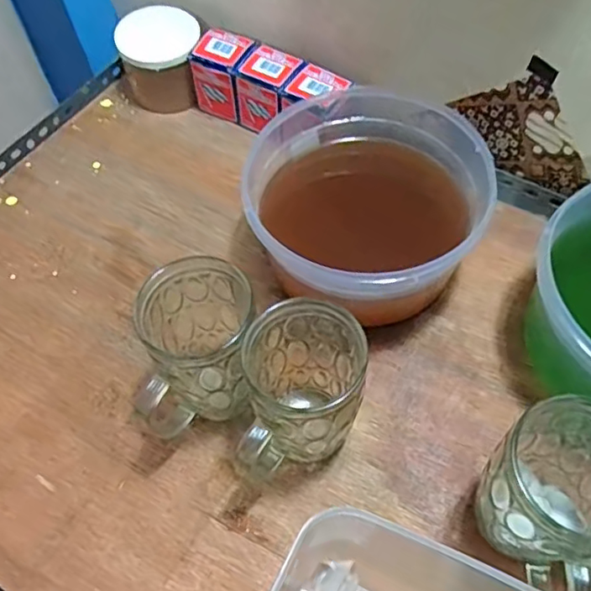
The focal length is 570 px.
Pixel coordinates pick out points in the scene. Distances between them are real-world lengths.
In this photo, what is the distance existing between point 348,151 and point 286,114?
0.219ft

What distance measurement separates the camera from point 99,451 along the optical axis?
443 millimetres

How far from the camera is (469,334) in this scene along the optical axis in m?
0.477

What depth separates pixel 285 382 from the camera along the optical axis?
0.440 metres

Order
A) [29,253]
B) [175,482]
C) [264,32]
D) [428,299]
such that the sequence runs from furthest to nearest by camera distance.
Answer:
[264,32]
[29,253]
[428,299]
[175,482]

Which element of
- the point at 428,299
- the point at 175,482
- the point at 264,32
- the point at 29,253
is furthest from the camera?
the point at 264,32

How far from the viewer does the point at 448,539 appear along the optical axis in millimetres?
400

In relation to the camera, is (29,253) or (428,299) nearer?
(428,299)

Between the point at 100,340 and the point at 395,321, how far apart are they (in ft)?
0.831

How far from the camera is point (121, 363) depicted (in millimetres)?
482

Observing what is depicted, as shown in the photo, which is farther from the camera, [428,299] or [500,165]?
[500,165]

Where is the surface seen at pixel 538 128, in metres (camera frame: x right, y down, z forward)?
(0.212, -0.145, 0.499)

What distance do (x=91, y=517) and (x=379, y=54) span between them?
472 mm

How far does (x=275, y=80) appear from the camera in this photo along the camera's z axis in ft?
1.816

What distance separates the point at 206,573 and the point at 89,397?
0.552 feet

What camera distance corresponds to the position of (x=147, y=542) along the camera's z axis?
406 mm

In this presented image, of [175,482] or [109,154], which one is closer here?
[175,482]

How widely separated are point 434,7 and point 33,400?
0.466m

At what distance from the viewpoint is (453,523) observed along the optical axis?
1.329 feet

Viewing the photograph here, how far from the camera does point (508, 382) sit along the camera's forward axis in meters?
0.455

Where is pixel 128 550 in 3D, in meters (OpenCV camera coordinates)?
(-0.118, 0.179, 0.403)

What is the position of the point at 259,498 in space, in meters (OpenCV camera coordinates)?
(-0.026, 0.148, 0.418)

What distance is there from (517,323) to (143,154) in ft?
1.344
